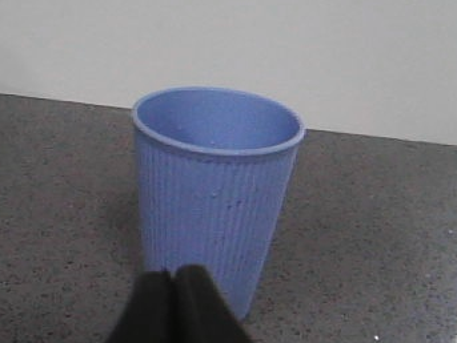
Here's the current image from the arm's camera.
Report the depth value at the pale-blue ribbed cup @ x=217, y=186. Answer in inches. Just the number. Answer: 10.8
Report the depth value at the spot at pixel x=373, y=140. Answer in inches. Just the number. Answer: 22.7
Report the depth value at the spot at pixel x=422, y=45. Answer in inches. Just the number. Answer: 21.4
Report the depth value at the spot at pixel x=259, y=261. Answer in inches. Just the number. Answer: 12.6
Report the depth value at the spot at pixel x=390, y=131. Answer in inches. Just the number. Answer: 22.9
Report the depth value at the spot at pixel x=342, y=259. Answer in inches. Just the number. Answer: 15.9
